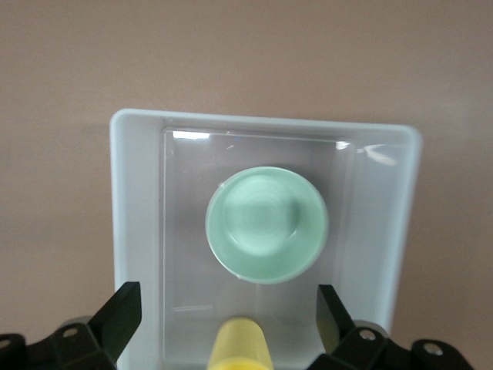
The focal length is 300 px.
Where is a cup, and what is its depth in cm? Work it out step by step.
Location: (241, 343)
Opposite edges: (214, 343), (266, 343)
Apparent size = 266 − 214 = 52 px
Physical size ≈ 5.8 cm
Distance from the camera = focal length × physical size ÷ apparent size = 300 × 5.8 ÷ 52 = 33.5 cm
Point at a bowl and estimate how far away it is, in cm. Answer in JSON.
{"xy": [266, 223], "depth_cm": 34.8}
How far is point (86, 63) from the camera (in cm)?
31.3
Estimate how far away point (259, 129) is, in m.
0.31
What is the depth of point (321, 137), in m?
0.33
